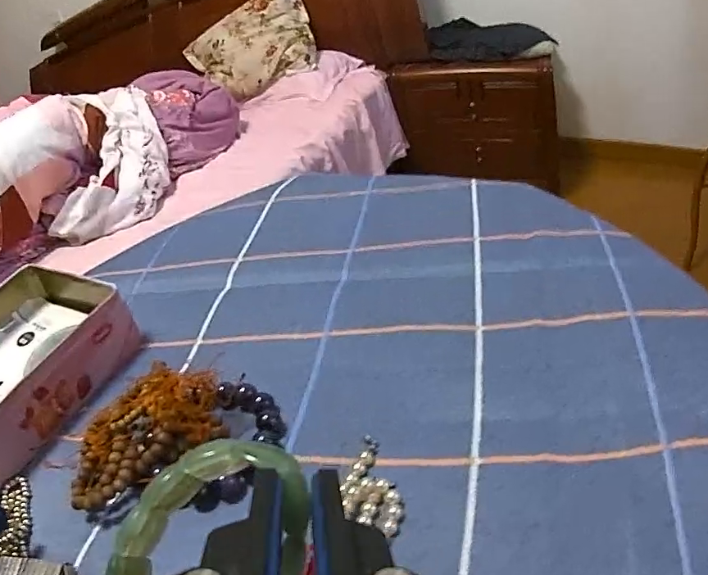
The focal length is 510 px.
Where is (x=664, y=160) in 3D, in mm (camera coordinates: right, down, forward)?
(1243, -540, 1685)

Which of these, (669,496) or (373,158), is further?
(373,158)

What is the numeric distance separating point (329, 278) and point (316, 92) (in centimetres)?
124.4

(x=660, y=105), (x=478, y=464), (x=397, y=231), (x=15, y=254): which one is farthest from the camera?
(x=660, y=105)

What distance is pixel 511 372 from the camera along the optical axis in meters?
0.250

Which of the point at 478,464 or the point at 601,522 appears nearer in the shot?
the point at 601,522

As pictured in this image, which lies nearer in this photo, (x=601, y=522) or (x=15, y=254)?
(x=601, y=522)

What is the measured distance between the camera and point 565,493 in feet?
0.616

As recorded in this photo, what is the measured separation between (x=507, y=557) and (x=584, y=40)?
1911 mm

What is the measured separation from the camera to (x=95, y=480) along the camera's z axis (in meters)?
0.228

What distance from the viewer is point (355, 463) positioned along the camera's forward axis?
0.746 feet

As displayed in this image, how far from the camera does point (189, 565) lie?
19.2 centimetres

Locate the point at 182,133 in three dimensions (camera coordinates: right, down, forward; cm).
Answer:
(-39.9, -38.0, 112.1)

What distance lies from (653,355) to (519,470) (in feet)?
0.338

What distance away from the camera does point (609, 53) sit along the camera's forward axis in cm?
155.5

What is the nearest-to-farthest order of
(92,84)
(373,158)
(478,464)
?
(478,464), (373,158), (92,84)

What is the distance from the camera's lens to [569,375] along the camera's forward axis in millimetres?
238

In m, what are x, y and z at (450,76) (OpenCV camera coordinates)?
(0.314, -0.666, 1.466)

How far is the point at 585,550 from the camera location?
6.43 inches

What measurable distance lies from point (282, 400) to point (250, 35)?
1.606 metres

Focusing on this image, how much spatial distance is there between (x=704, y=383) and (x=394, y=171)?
153.9 centimetres

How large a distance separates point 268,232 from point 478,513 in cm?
29.7

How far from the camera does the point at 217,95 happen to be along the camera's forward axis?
1.207 meters
